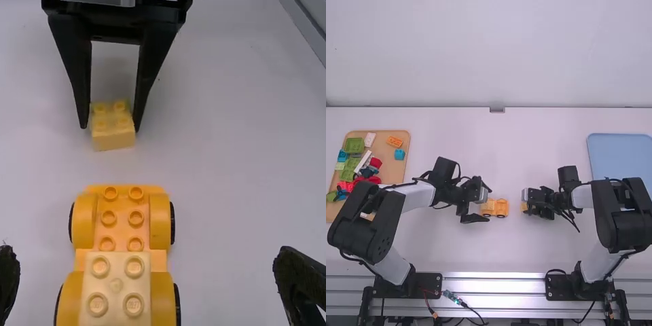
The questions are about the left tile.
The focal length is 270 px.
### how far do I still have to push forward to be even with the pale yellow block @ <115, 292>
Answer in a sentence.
That'd be 12 mm.

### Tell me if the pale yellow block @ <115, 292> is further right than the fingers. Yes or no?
no

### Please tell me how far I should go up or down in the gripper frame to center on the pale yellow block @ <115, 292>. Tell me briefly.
Estimate: 32 mm down.

